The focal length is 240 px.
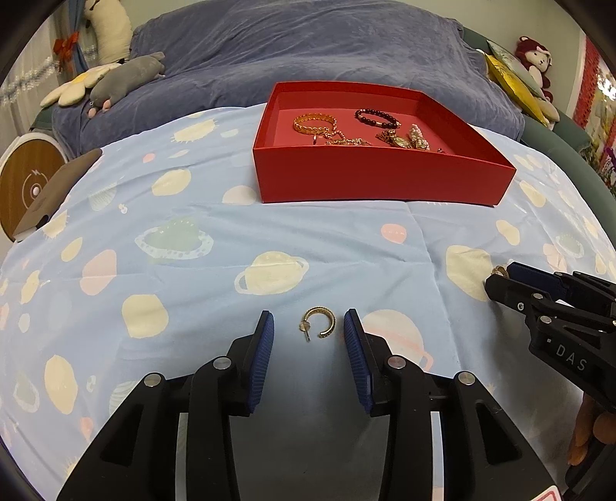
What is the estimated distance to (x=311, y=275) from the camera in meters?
0.14

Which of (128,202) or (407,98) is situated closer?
(128,202)

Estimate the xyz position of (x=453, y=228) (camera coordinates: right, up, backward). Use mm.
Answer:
(120, 26, -172)

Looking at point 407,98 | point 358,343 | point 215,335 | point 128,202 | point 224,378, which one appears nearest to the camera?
point 224,378

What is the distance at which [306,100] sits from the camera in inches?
12.22

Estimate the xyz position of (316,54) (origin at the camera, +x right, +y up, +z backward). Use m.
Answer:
(0.030, 0.904, -0.765)

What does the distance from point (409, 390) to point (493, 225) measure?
0.20 m

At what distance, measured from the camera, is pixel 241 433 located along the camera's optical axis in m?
0.09

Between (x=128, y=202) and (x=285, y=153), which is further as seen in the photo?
(x=128, y=202)

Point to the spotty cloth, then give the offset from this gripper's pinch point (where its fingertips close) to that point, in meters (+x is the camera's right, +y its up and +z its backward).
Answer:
(193,278), offset (-0.074, 0.023, -0.010)

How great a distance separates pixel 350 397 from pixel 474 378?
0.06 m

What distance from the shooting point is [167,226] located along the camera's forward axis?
169mm

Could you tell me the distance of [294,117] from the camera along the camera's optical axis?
29.7 cm

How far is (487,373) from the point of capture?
10.1cm

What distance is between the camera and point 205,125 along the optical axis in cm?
28.8

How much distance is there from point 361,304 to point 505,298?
10.1 centimetres

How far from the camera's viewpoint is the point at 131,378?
0.318 ft

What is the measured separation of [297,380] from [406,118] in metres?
0.39
